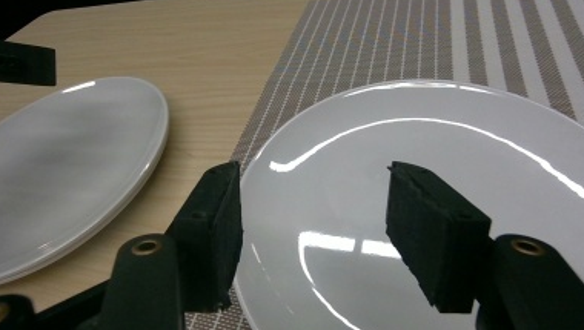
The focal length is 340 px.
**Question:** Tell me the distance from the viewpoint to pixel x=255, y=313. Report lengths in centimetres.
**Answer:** Around 15.3 cm

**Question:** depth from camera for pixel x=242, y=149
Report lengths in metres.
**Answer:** Around 0.251 m

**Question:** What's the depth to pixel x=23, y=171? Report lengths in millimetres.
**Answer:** Around 281 mm

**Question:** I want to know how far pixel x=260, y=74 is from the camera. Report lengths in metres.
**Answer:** Around 0.312 m

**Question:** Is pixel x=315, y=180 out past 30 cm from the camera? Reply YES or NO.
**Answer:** NO

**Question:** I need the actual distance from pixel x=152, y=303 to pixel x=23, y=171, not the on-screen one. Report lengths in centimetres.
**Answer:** Around 31.1 cm

